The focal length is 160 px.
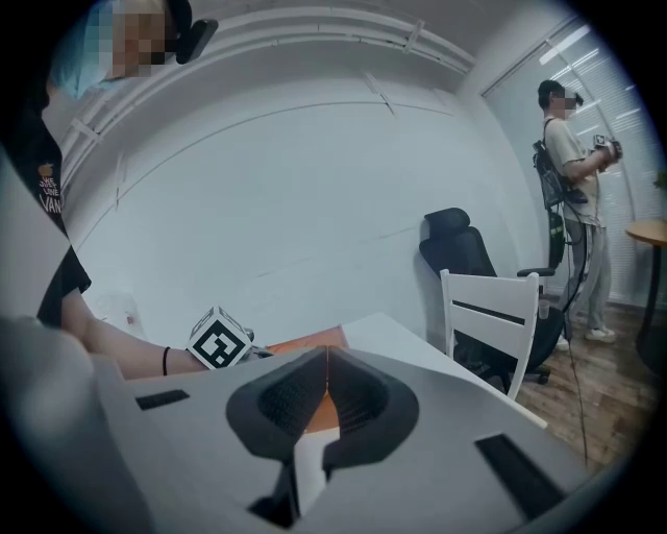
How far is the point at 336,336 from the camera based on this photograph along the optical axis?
16.13 inches

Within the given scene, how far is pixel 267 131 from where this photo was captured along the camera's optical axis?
2.646ft

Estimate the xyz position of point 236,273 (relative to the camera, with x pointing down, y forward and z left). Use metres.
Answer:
(0.028, 0.802, 0.534)

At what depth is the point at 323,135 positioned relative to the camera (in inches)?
33.47

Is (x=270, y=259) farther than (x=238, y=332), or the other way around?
(x=270, y=259)

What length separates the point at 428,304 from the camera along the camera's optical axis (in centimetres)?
94.3

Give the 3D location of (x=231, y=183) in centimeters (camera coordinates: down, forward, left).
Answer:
(-51.8, 78.8, 60.2)

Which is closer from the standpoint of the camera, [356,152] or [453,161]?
[356,152]

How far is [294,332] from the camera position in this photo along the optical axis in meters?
0.842

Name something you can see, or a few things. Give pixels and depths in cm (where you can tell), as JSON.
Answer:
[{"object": "white chair", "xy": [501, 312]}, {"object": "person", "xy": [574, 176]}, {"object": "black office chair", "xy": [459, 250], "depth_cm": 84.1}]

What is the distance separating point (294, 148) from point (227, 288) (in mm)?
933

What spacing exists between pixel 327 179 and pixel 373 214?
1.115 ft

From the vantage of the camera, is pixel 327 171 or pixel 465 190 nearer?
pixel 327 171

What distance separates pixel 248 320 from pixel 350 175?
41.13 inches

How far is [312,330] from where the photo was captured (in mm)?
853

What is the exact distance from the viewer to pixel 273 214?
82.2 cm

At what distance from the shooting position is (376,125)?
892 mm

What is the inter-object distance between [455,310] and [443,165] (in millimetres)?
1150
